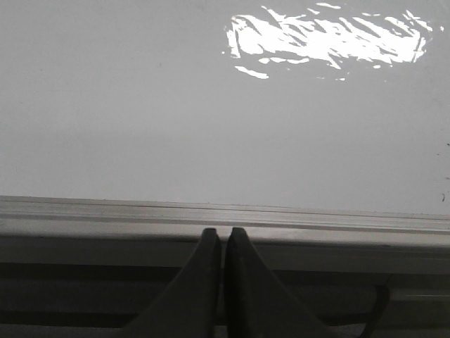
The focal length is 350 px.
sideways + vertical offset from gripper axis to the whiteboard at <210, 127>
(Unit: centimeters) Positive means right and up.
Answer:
[-0.6, +2.1]
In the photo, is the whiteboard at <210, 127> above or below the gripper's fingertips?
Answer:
above
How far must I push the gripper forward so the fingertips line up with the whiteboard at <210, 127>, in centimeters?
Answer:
8.1
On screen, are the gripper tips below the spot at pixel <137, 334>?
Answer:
no
